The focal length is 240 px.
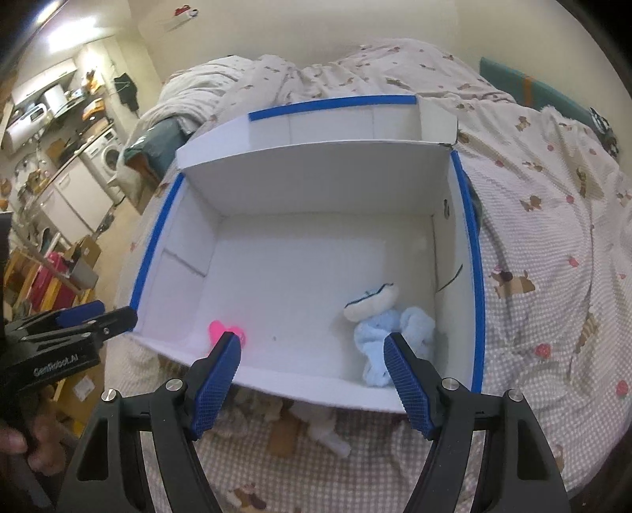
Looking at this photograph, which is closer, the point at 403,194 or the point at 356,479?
the point at 356,479

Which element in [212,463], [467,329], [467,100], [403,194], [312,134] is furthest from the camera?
[467,100]

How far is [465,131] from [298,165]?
0.507m

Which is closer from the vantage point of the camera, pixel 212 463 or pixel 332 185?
pixel 212 463

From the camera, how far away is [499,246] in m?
0.274

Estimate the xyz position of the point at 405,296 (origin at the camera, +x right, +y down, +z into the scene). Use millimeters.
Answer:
(106, 26, 268)

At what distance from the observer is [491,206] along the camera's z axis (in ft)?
1.018

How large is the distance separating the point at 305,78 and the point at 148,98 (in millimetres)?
2855

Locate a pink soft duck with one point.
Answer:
[222,330]

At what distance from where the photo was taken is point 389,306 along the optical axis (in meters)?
0.242

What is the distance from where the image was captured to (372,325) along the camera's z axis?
0.235 meters

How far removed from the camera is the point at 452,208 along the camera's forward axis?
0.213 metres

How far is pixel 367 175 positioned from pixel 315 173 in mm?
61

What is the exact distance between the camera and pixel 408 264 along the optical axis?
0.281m

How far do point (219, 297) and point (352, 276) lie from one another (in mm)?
189

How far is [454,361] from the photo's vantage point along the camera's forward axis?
0.588 ft

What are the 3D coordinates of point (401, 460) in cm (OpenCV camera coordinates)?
(8.1, 17.3, 16.5)

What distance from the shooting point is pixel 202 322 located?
320mm
